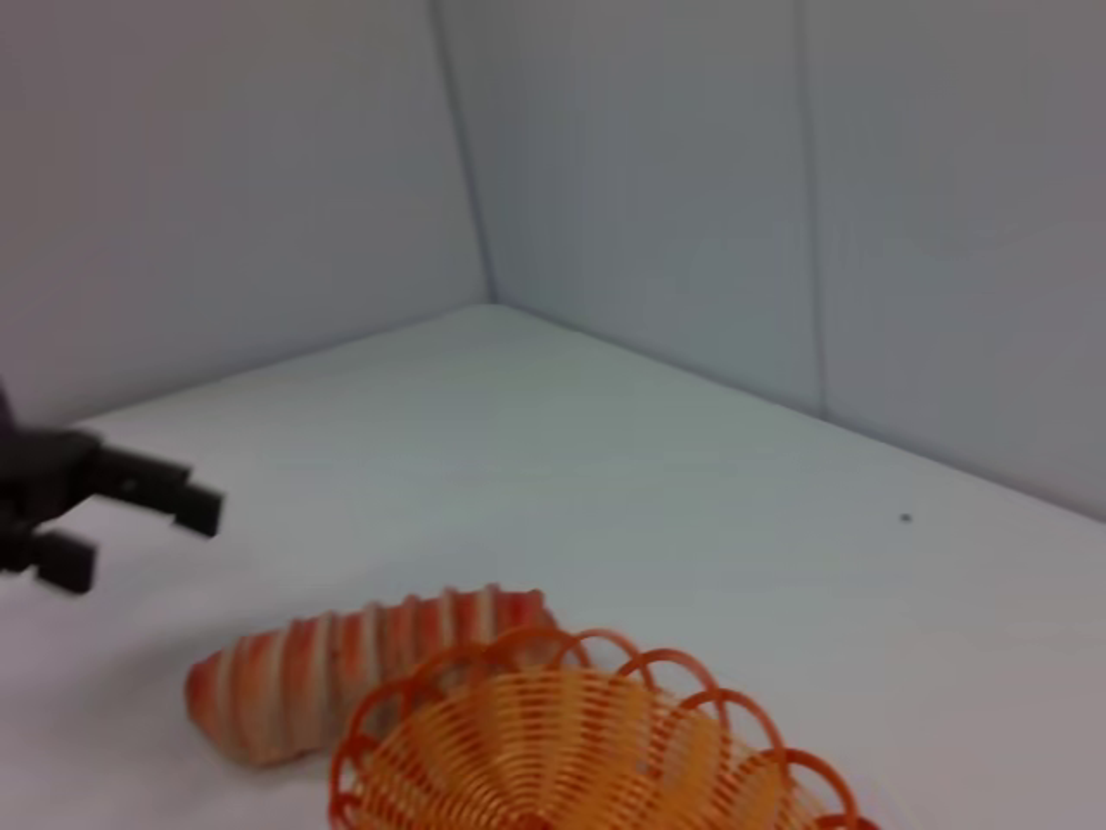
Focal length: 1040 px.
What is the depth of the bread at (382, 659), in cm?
39.4
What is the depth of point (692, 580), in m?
0.484
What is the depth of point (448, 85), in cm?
88.1
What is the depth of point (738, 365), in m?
0.693
